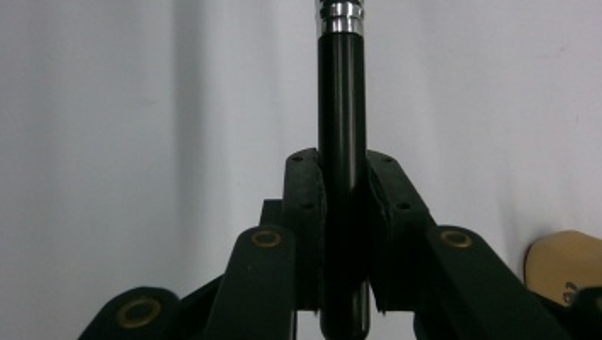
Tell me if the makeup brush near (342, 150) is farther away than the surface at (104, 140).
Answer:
nope
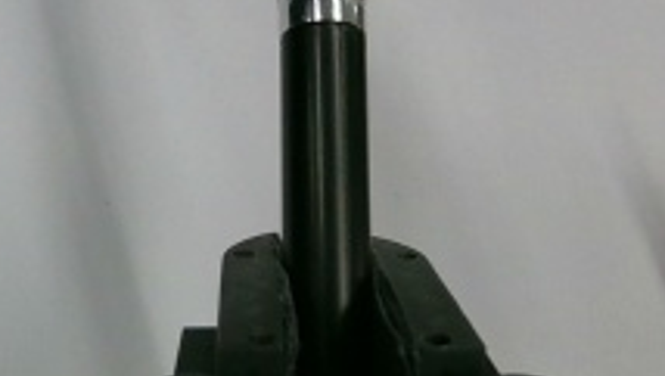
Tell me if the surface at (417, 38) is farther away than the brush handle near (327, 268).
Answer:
yep
